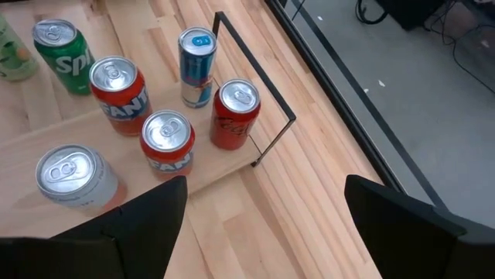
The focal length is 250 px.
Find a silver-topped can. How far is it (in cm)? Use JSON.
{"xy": [167, 138], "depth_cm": 29.2}
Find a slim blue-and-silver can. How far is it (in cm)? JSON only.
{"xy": [196, 38], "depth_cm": 34.6}
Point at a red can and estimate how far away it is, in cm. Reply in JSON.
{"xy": [236, 99], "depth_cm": 33.1}
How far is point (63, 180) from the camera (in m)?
0.251
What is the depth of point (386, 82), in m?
1.889
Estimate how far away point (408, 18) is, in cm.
219.5
